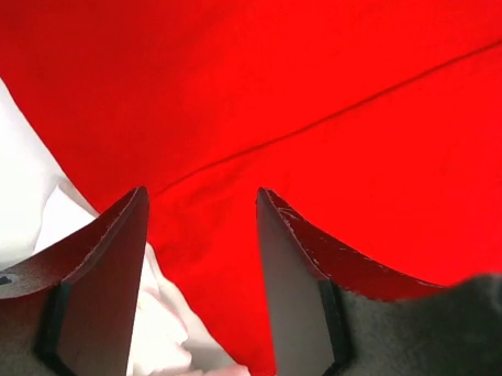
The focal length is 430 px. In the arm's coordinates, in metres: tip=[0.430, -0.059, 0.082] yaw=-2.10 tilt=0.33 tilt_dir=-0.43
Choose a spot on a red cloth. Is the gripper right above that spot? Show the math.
Red cloth: pixel (330, 40)
Where the gripper would land: (205, 104)
Error right in the image: about 0.054 m
Error up in the image: about 0.034 m
Image right, in the arm's axes = (cos(yaw), sin(yaw)) = (cos(-2.10), sin(-2.10)) = (-0.505, -0.863)
Image up, in the arm's axes = (-sin(yaw), cos(yaw)) = (0.863, -0.505)
Move = error right * image right + error up * image up = 0.054 * (-0.505, -0.863) + 0.034 * (0.863, -0.505) = (0.002, -0.064) m
New position = tip + move = (0.430, -0.059) + (0.002, -0.064) = (0.432, -0.123) m
Distance to move = sqrt(0.002^2 + (-0.064)^2) = 0.064 m
Lined up (within 0.02 m)? 0.064 >= 0.02, so no
